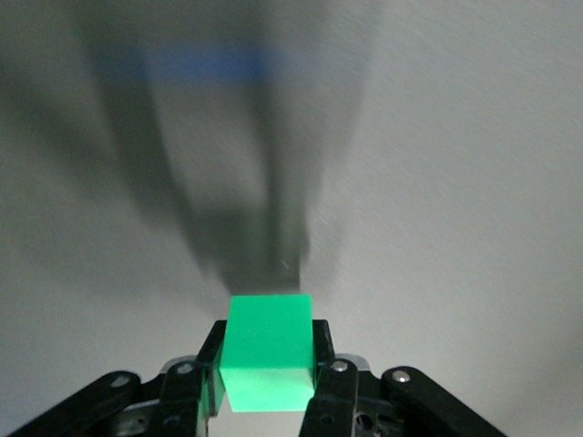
Input: Does the green cube at pixel 268,351 measure less than 0.02 meters from side to side? Return JSON.
Output: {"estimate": false}
Input: please estimate depth for the green cube at pixel 268,351
Measure in m. Return JSON.
Output: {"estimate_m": 0.131}
